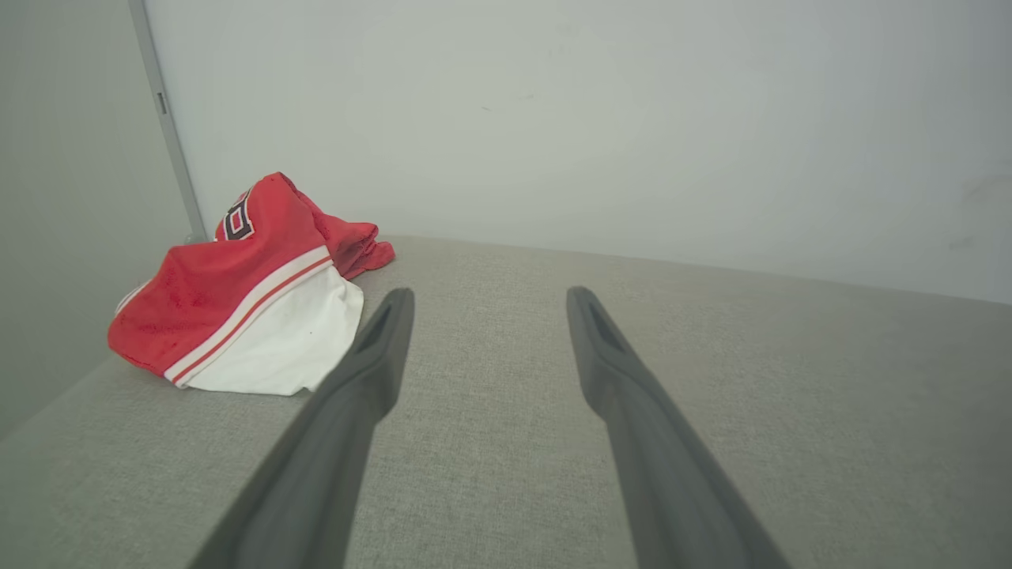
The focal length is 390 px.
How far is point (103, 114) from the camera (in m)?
0.599
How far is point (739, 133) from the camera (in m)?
0.612
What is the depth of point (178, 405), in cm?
26.5
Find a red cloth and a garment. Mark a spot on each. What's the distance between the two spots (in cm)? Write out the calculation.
Red cloth: pixel (223, 277), depth ≈ 29.9 cm
Garment: pixel (240, 321), depth ≈ 30.6 cm
Gap across the image ≈ 3.6 cm
Depth gap = 30.6 - 29.9 = 0.7 cm
Distance = √(gap across the image² + depth gap²) = √(3.6² + 0.7²) = 3.7 cm
